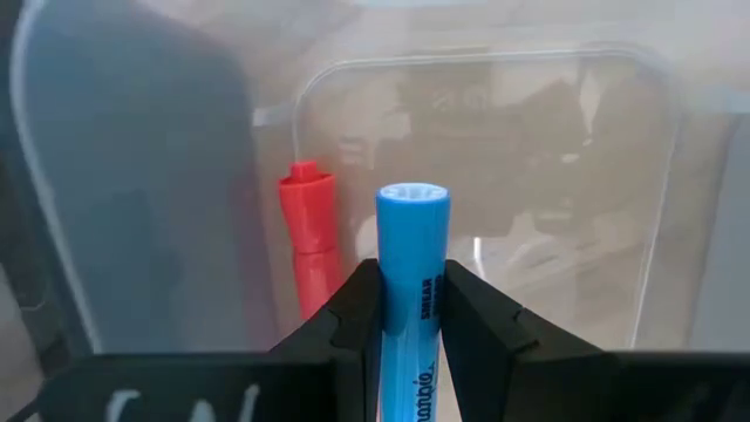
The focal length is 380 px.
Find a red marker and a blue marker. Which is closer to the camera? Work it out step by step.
Red marker: pixel (308, 186), depth ≈ 11.3 cm
Blue marker: pixel (413, 204), depth ≈ 8.3 cm
Comparison: 8.3 < 11.3
Closer: blue marker
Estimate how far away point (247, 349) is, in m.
0.162
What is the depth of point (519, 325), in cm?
6.8
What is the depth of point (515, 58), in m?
0.112
